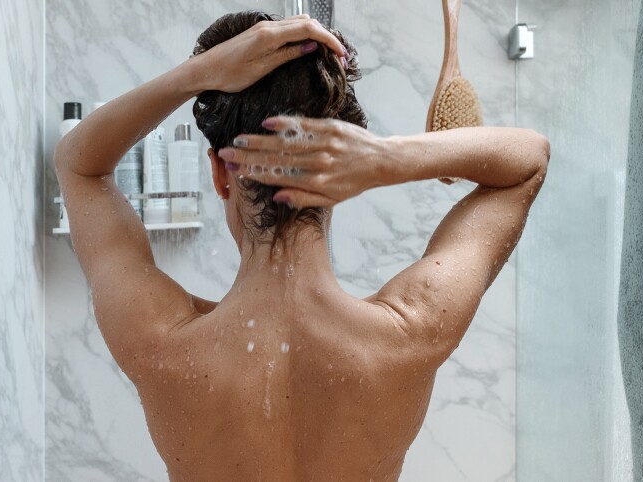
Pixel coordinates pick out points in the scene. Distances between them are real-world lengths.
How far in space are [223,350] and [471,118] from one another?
87 cm

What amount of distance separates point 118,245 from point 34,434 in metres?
0.90

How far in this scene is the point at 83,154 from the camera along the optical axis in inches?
44.4

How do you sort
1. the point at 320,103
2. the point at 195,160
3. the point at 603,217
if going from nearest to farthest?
the point at 320,103 < the point at 603,217 < the point at 195,160

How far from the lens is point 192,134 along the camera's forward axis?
1845 mm

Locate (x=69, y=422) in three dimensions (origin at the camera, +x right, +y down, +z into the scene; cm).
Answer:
(-63, 45, 187)

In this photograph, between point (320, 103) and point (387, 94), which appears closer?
point (320, 103)

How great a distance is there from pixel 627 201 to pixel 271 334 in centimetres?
68

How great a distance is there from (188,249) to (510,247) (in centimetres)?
94

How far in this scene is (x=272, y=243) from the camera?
1046 mm

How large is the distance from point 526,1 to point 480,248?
0.95 metres

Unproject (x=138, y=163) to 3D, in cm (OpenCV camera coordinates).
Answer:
(-43, -18, 175)

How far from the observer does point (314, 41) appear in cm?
95

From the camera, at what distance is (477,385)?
1.93 m

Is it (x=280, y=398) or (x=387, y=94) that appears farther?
(x=387, y=94)

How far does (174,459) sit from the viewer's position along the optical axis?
3.56 feet

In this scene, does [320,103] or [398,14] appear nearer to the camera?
[320,103]

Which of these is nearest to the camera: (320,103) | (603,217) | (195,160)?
(320,103)

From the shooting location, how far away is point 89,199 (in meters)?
1.15

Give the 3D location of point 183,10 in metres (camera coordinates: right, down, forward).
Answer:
(-0.34, -0.57, 1.87)

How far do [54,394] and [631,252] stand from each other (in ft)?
4.48

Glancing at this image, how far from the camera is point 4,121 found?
157cm

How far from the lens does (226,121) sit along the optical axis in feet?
3.40
